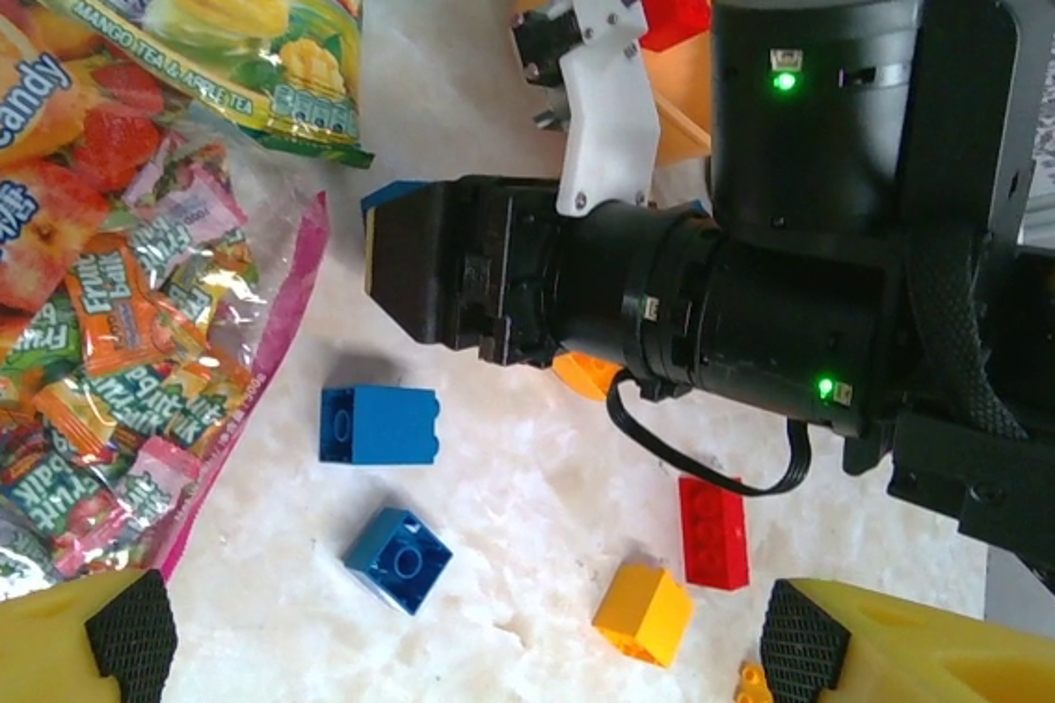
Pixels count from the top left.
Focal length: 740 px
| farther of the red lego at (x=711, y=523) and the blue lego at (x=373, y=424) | the red lego |
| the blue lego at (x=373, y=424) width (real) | 31 millimetres |
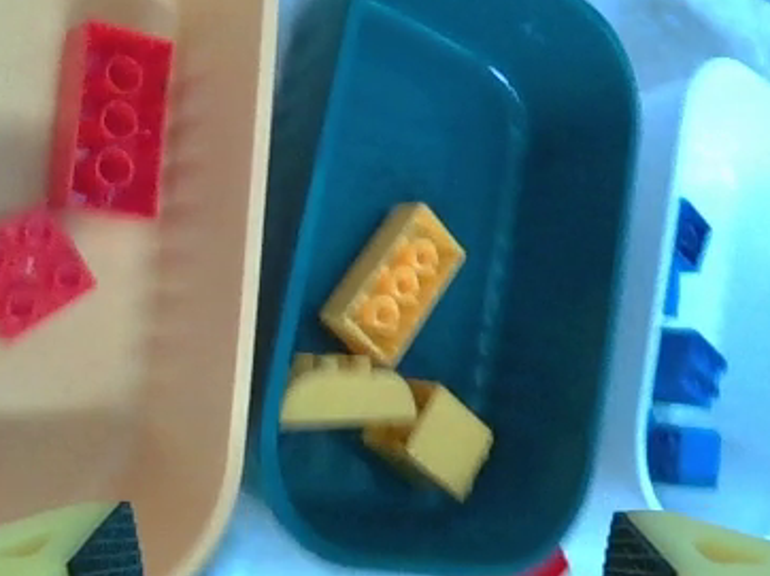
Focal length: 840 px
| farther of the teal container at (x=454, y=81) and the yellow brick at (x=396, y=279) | the teal container |
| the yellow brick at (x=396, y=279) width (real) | 38 millimetres |
